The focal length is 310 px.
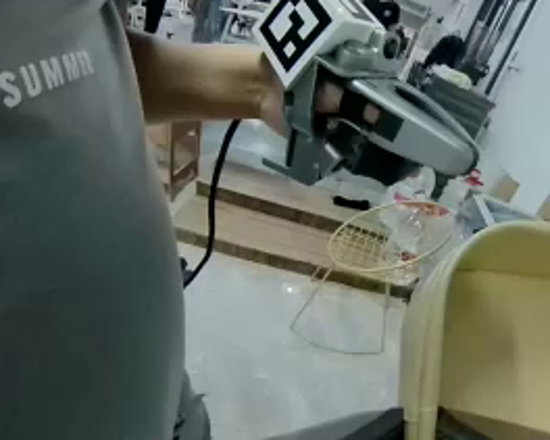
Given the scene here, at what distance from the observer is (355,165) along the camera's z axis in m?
0.280

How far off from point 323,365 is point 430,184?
4.086 ft

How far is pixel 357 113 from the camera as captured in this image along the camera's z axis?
8.94 inches

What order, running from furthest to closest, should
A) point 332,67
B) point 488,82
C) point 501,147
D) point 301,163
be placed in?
1. point 488,82
2. point 501,147
3. point 301,163
4. point 332,67

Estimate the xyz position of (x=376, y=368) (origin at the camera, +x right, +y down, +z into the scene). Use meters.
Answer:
(0.432, 0.701, 1.330)

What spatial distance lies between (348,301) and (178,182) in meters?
1.346

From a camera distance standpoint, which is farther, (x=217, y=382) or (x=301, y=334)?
(x=301, y=334)

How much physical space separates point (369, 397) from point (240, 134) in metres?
2.236

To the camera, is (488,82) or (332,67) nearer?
(332,67)

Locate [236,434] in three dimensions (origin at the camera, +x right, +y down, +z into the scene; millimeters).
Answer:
(-203, 777, 1085)

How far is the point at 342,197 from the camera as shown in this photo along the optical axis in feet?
7.057

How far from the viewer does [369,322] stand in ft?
5.101

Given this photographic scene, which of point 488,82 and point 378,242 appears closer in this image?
point 378,242

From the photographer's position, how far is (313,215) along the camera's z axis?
6.576ft

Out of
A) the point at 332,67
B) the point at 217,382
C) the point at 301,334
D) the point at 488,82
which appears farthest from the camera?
the point at 488,82

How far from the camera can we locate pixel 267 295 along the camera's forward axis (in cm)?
166.8

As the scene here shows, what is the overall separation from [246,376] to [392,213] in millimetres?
1152

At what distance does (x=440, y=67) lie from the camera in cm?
204.1

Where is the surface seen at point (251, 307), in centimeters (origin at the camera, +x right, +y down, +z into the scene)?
(-13.1, 42.4, 159.2)

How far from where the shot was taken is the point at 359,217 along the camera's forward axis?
1992 mm

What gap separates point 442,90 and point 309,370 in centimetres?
195.2

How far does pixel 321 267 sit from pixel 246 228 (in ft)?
1.676

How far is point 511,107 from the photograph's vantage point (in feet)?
6.549
